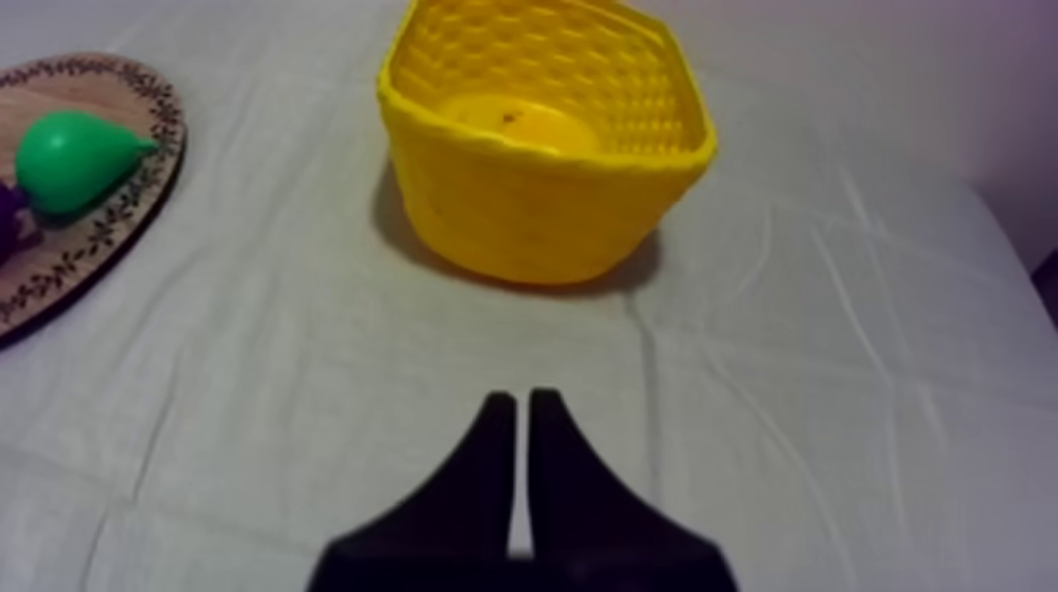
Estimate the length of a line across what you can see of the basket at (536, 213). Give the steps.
Actual size: about 16.6 cm
Edges: (389, 143), (717, 143)
Apparent size = 717 - 389 = 328 px
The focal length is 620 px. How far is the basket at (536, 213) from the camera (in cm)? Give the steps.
Distance from the camera = focal length * actual size / apparent size = 620 * 16.6 / 328 = 31.4 cm
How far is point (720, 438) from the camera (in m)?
0.315
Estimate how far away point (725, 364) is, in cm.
34.9
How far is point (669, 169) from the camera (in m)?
0.279
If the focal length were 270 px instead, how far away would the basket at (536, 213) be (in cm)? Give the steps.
Distance from the camera = focal length * actual size / apparent size = 270 * 16.6 / 328 = 13.7 cm
